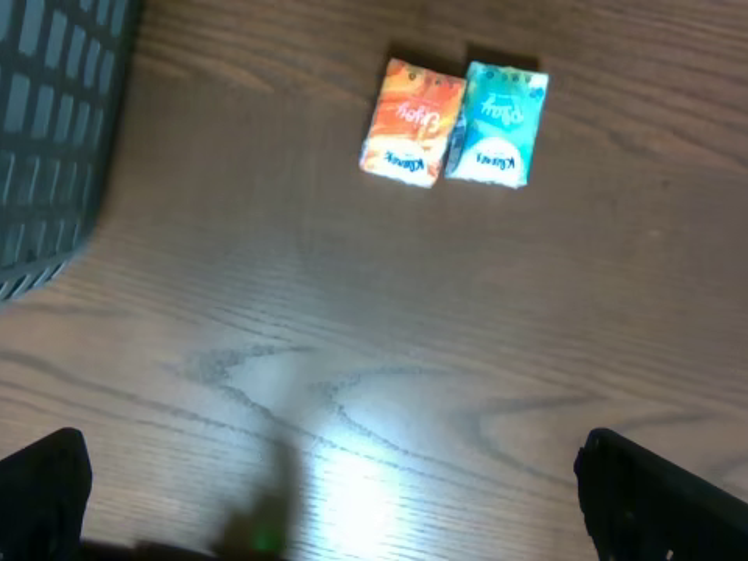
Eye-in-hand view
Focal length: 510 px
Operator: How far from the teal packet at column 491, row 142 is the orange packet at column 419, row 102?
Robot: The distance is about 5.3 cm.
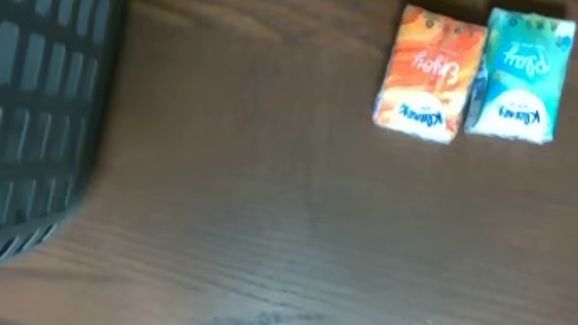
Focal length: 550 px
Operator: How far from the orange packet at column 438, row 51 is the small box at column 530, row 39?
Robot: The distance is about 5.5 cm.
